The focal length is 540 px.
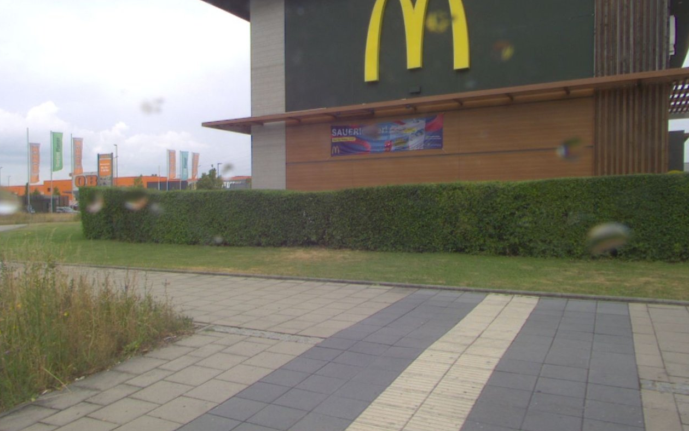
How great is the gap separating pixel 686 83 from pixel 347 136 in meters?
9.47

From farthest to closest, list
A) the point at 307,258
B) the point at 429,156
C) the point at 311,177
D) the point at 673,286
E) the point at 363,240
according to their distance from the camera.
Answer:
the point at 311,177, the point at 429,156, the point at 363,240, the point at 307,258, the point at 673,286

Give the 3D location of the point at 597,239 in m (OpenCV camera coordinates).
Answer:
(4.36, 0.40, 9.94)

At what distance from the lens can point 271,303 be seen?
666cm

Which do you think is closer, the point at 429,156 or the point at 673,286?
the point at 673,286

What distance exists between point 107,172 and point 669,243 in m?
61.4

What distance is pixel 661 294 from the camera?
6.86 metres

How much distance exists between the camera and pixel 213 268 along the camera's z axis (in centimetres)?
948

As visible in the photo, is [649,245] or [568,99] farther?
[568,99]

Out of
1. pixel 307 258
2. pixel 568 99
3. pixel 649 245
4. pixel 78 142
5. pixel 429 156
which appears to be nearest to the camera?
pixel 649 245

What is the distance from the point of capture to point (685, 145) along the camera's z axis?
24.0 metres

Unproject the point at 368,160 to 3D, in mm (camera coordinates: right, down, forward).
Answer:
(743, -1805, 18419)

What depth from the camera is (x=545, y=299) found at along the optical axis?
6.77 m

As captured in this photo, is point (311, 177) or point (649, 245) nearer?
point (649, 245)

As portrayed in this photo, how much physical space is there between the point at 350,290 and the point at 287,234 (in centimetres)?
570

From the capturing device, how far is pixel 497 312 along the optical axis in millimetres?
6140

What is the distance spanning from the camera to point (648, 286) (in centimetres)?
737

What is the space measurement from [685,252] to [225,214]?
31.3ft

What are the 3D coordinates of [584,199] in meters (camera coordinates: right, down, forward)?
(4.14, -0.27, 9.95)

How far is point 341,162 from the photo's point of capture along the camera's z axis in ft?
62.0

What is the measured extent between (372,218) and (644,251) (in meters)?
4.90

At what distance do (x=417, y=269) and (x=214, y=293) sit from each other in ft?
11.4

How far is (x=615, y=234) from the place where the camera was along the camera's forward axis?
9.79 metres
